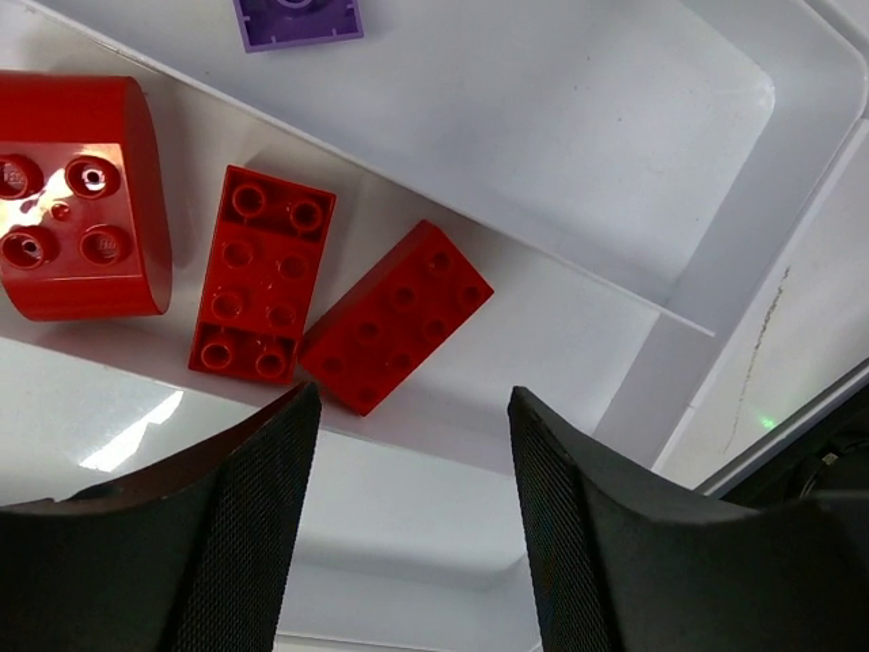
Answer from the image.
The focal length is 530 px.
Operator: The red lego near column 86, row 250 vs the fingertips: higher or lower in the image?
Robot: higher
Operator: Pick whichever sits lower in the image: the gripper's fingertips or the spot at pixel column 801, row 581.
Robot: the spot at pixel column 801, row 581
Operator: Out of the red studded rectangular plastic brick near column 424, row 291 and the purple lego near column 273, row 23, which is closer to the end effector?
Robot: red studded rectangular plastic brick
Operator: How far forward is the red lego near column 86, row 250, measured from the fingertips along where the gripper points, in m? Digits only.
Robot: 0.011
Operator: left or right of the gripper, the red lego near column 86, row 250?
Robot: left
